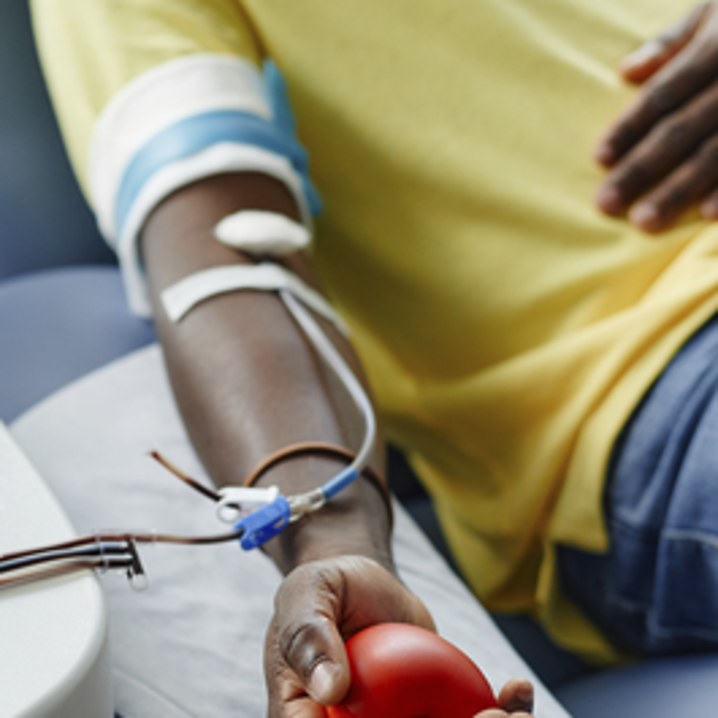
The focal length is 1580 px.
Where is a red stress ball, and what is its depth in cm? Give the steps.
Position in the image: (407, 684)
Opposite edges: (326, 708), (489, 681)
Size in the image = sqrt((489 - 326)^2 + (708 - 681)^2) = 165 px
Actual size: about 6.6 cm
Depth = focal length * actual size / size in the image = 1580 * 6.6 / 165 = 63.2 cm
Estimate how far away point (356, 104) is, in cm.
95.5
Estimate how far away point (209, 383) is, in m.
0.827
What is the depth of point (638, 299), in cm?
94.3
